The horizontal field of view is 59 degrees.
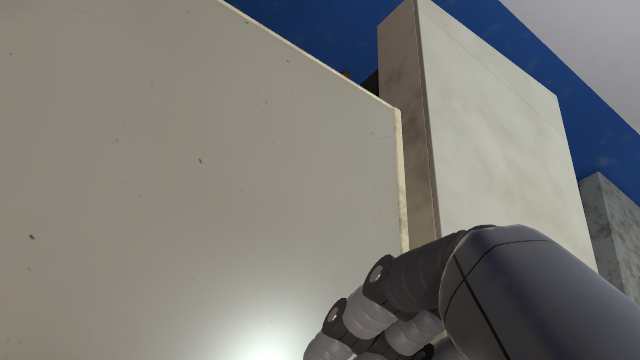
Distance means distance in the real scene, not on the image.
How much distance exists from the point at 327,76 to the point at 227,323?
0.950 feet

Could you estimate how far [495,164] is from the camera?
79.2 cm

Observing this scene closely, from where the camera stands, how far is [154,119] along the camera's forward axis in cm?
40.3

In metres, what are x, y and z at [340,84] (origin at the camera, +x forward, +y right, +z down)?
(0.572, 0.021, -0.096)

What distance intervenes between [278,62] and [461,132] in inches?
13.50

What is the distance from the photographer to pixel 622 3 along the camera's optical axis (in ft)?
5.016

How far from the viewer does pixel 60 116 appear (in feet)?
1.173

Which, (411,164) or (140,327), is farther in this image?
(411,164)

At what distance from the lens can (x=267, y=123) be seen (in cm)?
47.6

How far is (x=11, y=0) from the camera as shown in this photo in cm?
37.6

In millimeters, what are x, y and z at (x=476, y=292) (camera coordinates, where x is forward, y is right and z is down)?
(117, 32, 23)

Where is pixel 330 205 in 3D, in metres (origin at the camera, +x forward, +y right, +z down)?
(0.475, 0.009, 0.021)

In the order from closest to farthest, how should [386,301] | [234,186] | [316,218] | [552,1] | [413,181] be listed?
[386,301], [234,186], [316,218], [413,181], [552,1]

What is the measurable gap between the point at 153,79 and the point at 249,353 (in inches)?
8.26

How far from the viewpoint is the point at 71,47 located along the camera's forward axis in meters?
0.388

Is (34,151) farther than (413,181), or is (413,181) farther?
(413,181)

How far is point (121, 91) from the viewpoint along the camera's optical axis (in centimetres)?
39.7

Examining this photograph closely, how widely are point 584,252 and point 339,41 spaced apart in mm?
1126

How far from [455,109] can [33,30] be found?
56.7 centimetres

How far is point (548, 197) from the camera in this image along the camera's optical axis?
0.849 m

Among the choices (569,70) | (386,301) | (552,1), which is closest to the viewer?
(386,301)

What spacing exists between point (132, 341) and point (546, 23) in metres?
1.583

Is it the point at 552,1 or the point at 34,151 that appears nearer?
the point at 34,151
